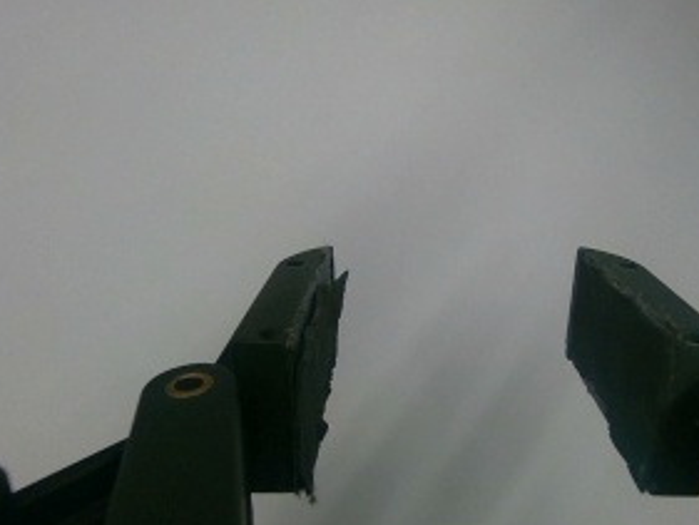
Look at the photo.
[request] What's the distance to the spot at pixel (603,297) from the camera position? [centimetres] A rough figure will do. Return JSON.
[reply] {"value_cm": 9}
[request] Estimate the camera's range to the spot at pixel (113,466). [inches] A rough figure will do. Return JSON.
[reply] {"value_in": 3}
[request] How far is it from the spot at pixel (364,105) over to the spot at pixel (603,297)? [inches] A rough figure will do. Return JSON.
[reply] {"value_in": 7}
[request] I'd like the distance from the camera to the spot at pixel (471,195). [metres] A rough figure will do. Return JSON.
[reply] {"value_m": 0.21}
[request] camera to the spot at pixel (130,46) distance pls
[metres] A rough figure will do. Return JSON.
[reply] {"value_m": 0.27}
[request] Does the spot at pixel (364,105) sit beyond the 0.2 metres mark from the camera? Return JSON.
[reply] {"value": true}
